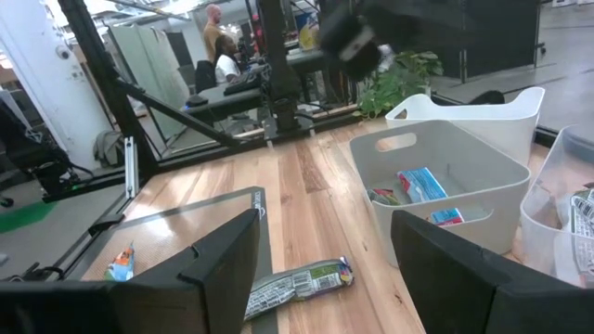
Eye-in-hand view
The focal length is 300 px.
- the surface at (450, 23) observed depth (meters): 0.199
- more distant of the surface at (195, 187) / the surface at (477, 313): surface at (195, 187)
- sensor-to-surface at (312, 62) distance (meters): 1.313
